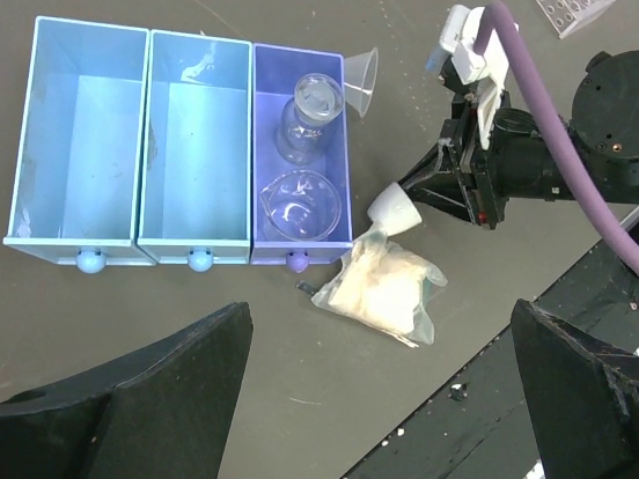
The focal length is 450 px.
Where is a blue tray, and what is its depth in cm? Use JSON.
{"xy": [75, 191], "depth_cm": 36.3}
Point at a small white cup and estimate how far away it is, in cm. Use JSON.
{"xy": [391, 211], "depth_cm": 40.9}
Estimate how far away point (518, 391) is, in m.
0.441
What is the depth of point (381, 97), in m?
0.464
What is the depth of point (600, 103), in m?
0.229
